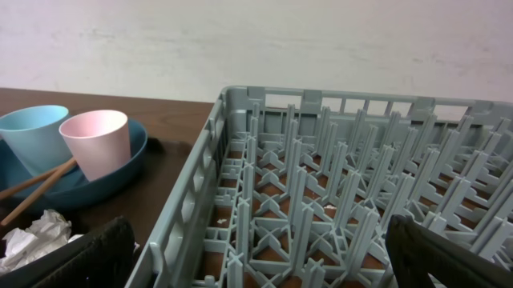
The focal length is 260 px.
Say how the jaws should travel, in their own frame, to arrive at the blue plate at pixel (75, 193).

0.198 m to the left, then 0.098 m down, then 0.163 m forward

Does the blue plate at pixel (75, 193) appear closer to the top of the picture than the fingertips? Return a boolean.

true

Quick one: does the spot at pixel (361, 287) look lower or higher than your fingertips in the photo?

lower

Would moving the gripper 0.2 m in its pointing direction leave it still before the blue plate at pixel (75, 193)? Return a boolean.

false

